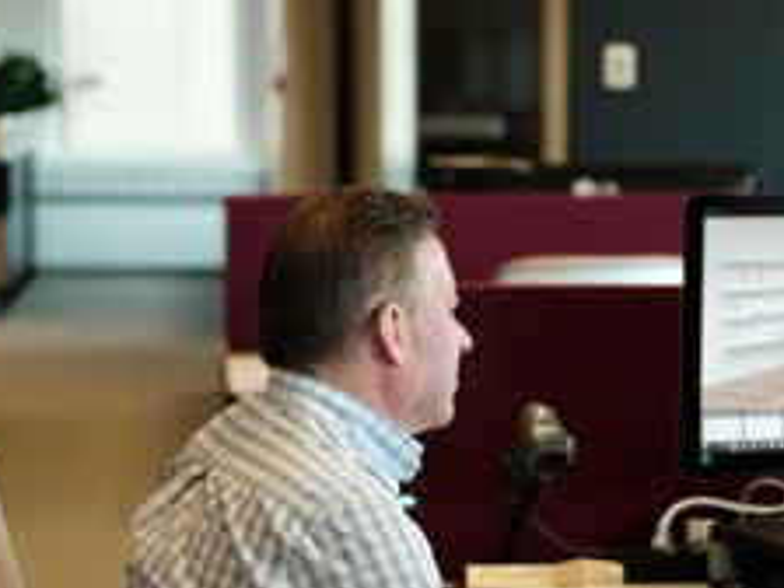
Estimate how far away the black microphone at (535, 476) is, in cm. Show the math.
Edge pixels: (550, 404), (515, 561)
Real span across the line of sight: about 19.5 cm
Span in pixels = sqrt((550 - 515)^2 + (561 - 404)^2) = 161 px
Focal length: about 2740 px
Distance = focal length * real span / span in pixels = 2740 * 19.5 / 161 = 331.9 cm
